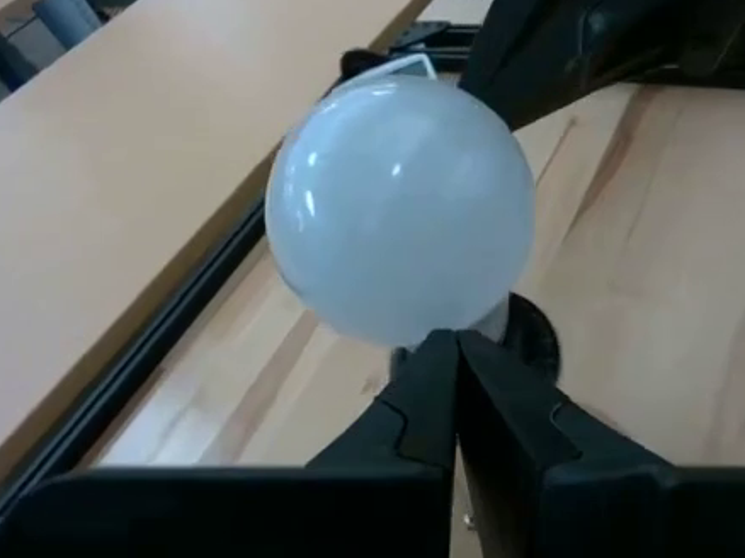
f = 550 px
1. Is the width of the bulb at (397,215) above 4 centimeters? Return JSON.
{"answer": true}
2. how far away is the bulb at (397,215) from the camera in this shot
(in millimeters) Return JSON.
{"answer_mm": 117}
